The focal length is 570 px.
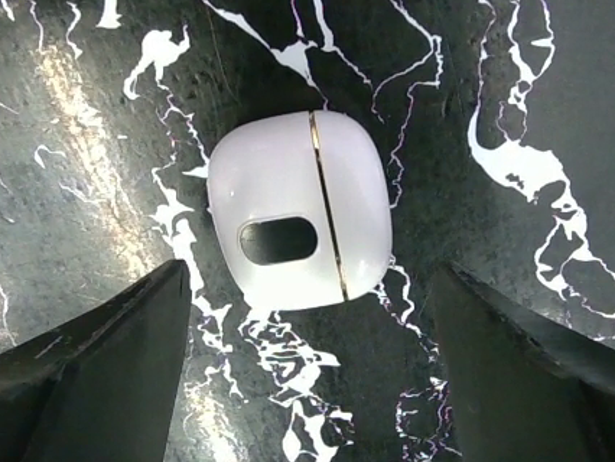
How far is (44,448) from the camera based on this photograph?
73 mm

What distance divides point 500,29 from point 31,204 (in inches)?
5.36

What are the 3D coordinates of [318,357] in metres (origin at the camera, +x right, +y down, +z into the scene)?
(0.004, 0.042, 0.190)

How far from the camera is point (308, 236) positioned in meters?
0.140

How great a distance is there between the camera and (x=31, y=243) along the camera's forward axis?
0.546 feet

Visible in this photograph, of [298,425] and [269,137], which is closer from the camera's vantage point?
[269,137]

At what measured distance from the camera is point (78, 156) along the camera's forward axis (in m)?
0.154

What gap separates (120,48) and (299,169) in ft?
0.182

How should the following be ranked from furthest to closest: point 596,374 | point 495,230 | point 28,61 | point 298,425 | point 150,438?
1. point 298,425
2. point 495,230
3. point 28,61
4. point 150,438
5. point 596,374

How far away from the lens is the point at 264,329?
18.4cm

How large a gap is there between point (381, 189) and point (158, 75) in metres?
0.064

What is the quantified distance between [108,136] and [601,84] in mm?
133

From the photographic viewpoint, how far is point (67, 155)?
0.153 meters

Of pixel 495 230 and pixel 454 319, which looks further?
pixel 495 230

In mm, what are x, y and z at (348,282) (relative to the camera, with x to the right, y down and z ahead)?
(11, 13, 149)

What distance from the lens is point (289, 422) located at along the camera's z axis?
8.04 inches

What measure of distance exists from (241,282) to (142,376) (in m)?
0.044

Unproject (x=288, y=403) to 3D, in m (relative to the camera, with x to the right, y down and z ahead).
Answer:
(-0.007, 0.060, 0.200)

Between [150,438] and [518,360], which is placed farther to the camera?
[150,438]

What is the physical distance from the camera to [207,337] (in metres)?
0.185

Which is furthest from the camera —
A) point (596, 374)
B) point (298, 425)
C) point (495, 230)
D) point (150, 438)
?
point (298, 425)

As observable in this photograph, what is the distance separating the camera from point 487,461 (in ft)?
0.335

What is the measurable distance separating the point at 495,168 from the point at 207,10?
0.089 meters
